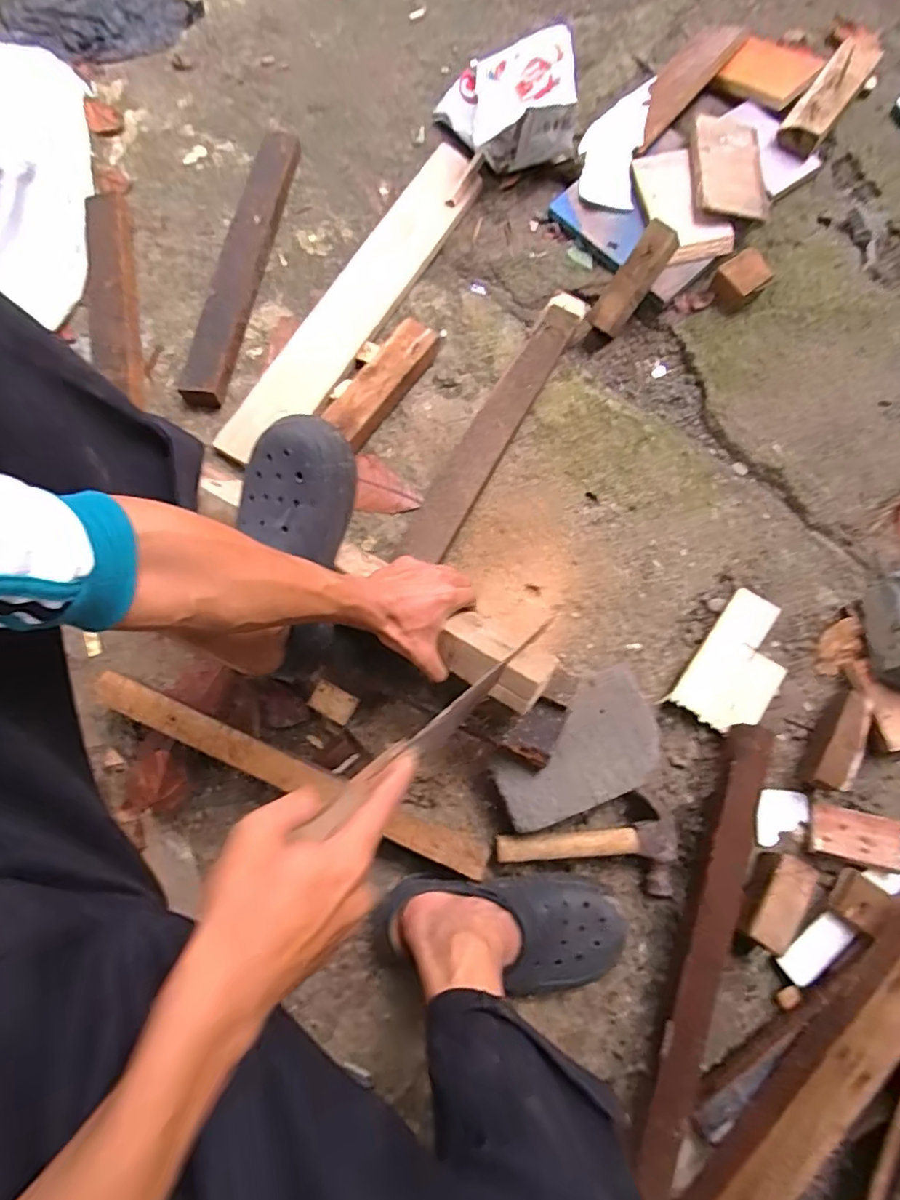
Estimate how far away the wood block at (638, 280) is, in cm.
85.1
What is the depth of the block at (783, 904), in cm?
63.4
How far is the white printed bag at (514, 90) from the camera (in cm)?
91.3
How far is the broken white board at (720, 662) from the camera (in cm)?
74.3
